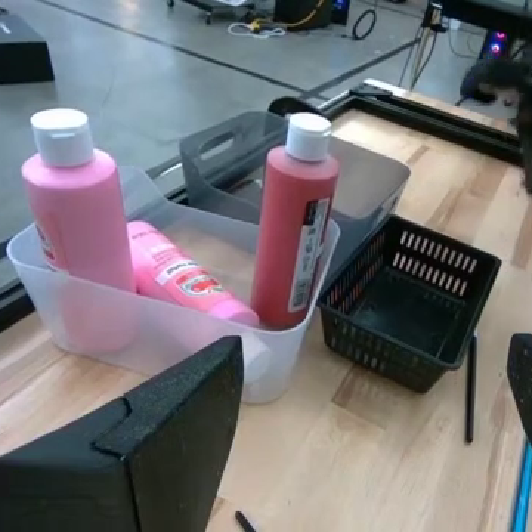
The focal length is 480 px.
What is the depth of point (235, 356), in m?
0.10
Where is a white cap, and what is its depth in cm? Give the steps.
Pixel: (58, 124)
Edges: (57, 109), (68, 166)
Apparent size = sqrt((68 - 57)^2 + (166 - 109)^2) = 58 px
Real size: about 3.1 cm
Distance from the camera = focal length * real size / apparent size = 480 * 3.1 / 58 = 25.7 cm
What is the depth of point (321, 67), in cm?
375.4
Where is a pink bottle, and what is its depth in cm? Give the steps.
Pixel: (302, 176)
Edges: (260, 217), (326, 224)
Apparent size = sqrt((326 - 260)^2 + (224 - 217)^2) = 66 px
Real size: about 4.6 cm
Distance from the camera = focal length * real size / apparent size = 480 * 4.6 / 66 = 33.5 cm
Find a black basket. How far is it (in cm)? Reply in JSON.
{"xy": [404, 300], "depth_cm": 44.4}
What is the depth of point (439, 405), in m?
0.35
